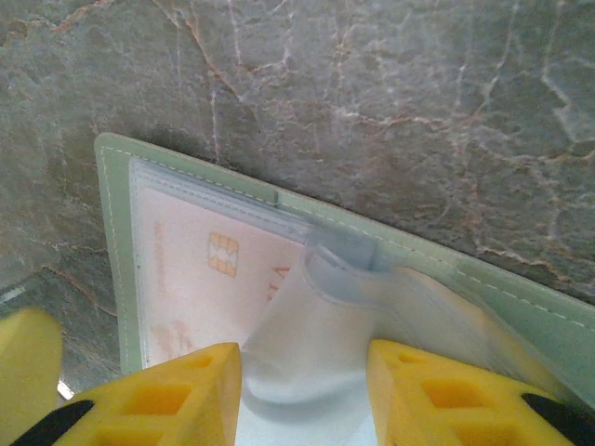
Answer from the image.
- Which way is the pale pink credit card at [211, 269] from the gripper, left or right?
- left
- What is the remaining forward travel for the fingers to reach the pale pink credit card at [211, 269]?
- 15 millimetres
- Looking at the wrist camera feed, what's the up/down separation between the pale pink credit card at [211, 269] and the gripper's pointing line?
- 16 millimetres up
